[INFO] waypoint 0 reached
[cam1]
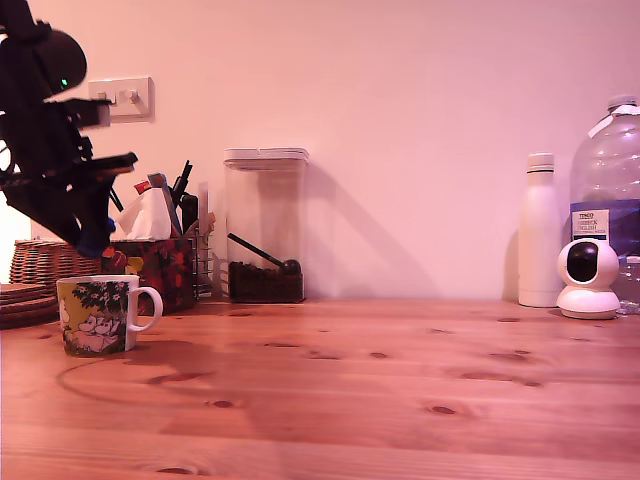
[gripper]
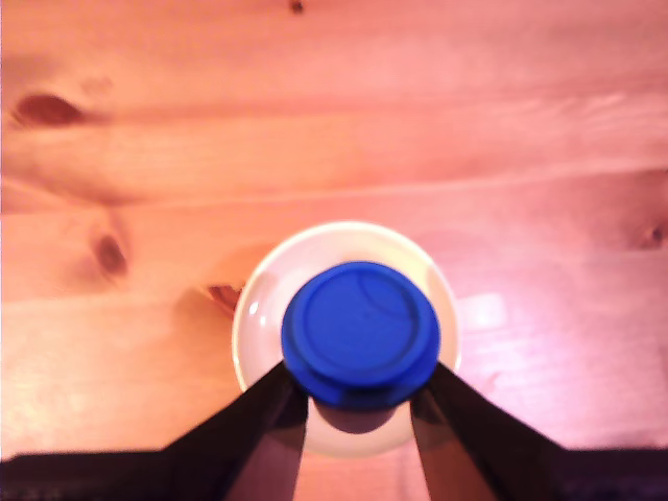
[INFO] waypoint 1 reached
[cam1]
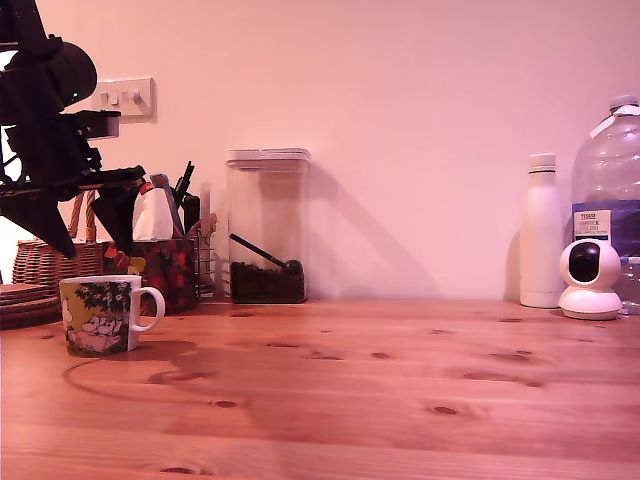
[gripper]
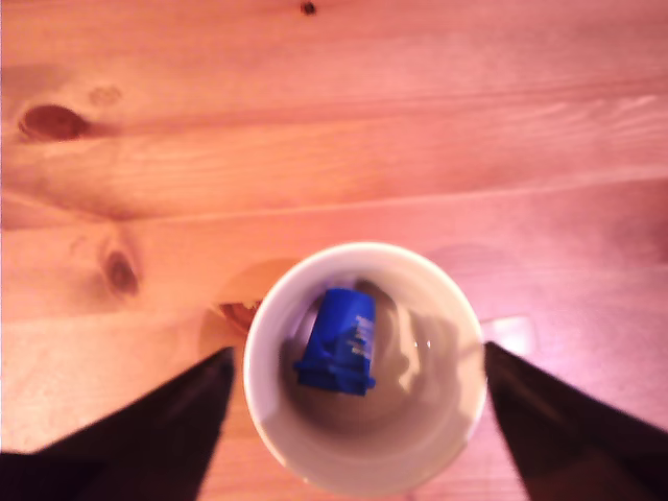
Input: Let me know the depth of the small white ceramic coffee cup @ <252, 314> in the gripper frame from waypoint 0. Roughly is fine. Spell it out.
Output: One hundred seventy-five millimetres.
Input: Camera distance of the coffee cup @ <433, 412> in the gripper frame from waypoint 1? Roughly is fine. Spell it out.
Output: One hundred eighty-two millimetres.
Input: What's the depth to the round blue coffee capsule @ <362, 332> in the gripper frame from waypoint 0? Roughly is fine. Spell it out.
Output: Ninety-two millimetres.
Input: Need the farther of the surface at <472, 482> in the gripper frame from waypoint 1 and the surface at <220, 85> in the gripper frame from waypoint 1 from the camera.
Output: The surface at <220, 85> in the gripper frame from waypoint 1.
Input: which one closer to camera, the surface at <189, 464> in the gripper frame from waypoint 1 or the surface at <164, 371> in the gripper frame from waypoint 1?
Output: The surface at <189, 464> in the gripper frame from waypoint 1.
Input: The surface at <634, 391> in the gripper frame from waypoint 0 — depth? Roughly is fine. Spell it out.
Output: Two hundred forty-four millimetres.
